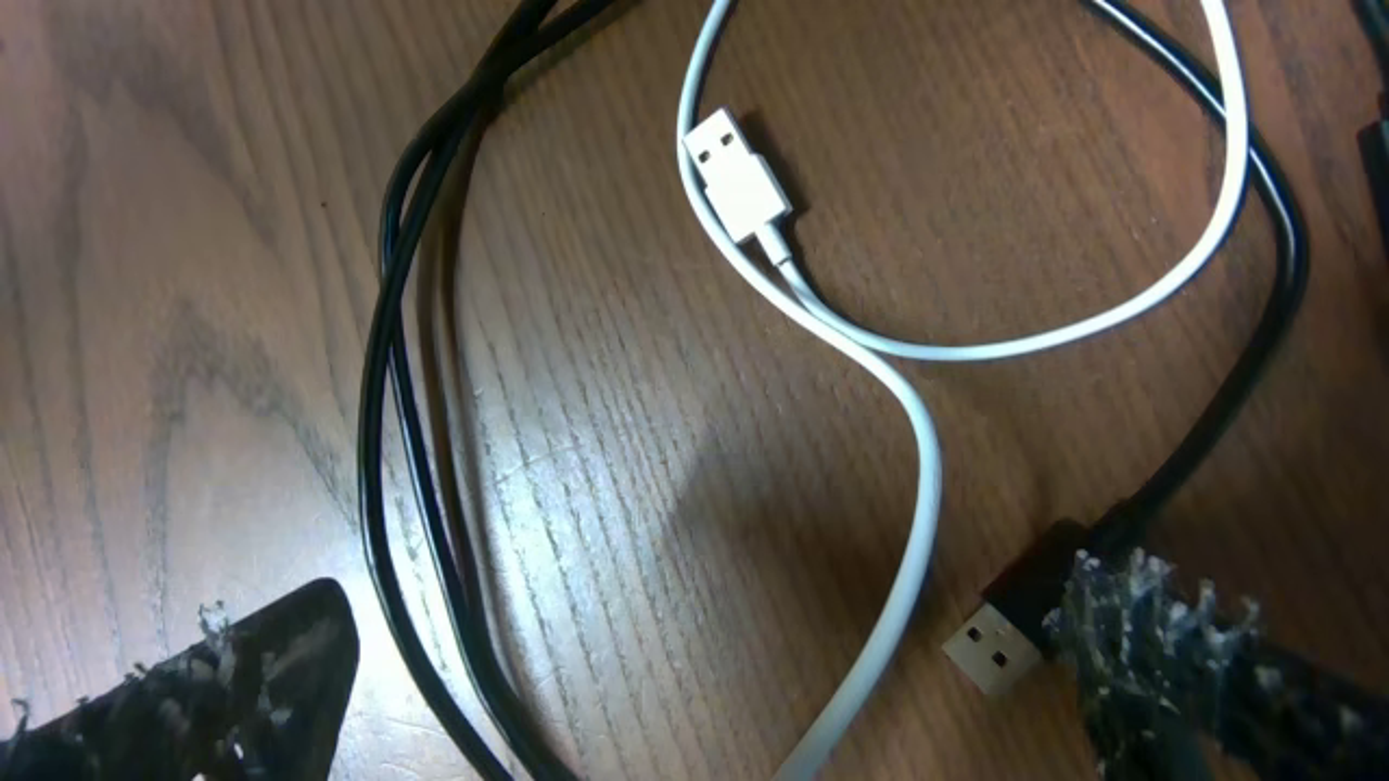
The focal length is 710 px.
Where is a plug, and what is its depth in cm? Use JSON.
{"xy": [745, 194], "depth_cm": 14.6}
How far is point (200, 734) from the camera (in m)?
0.068
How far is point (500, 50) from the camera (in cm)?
16.5
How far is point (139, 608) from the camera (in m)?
0.181
